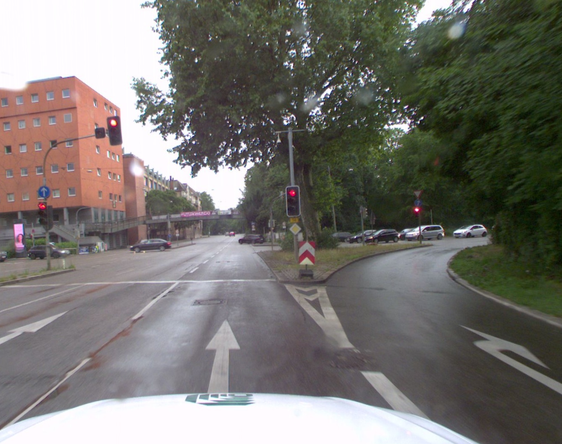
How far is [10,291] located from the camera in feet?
37.9

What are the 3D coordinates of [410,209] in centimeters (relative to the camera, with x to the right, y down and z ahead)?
(1901, -182, 6736)

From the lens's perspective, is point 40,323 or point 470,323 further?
point 470,323

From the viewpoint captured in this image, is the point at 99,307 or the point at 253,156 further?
the point at 253,156

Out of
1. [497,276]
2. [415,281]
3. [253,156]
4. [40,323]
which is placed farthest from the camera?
[253,156]

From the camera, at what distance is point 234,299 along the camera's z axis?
31.2 feet

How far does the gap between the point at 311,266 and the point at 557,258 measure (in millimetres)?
7628

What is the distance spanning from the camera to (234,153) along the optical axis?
1393 inches

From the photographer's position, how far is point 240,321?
715cm

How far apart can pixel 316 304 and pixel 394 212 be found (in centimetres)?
7175

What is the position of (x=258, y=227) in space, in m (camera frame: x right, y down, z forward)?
(-4.31, 1.04, 71.29)

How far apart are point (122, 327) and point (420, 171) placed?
40.1 feet

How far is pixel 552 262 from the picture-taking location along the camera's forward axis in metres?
12.6

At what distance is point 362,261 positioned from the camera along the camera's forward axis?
71.6 ft

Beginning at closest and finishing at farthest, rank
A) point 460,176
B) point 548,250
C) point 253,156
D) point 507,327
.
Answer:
point 507,327
point 548,250
point 460,176
point 253,156

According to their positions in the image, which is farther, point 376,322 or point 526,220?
point 526,220

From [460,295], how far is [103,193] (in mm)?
68461

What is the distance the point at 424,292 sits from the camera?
38.7ft

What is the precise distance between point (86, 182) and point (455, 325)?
66252 mm

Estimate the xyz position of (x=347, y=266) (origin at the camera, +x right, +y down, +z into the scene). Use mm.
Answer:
(2729, 1961, 18831)

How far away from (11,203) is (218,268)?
60.0 meters

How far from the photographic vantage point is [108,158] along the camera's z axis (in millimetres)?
72236

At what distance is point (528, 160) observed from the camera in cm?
940
